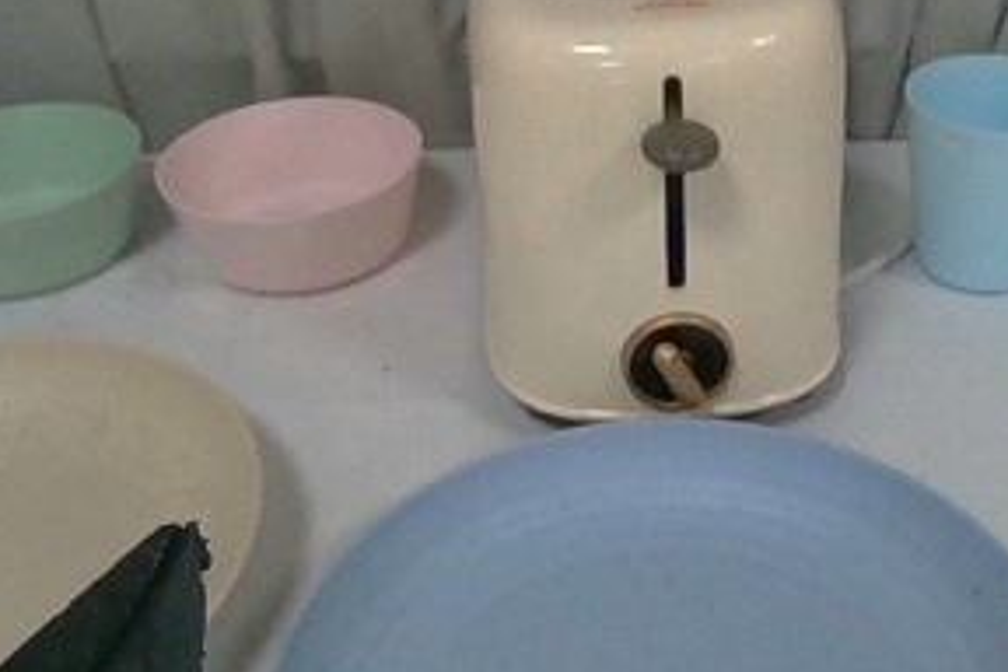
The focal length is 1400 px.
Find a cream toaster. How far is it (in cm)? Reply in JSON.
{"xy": [659, 117], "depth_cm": 44.8}
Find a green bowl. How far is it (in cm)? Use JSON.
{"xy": [61, 159], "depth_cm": 67.7}
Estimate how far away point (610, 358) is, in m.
0.49
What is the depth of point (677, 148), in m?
0.44
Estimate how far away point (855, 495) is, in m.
0.46
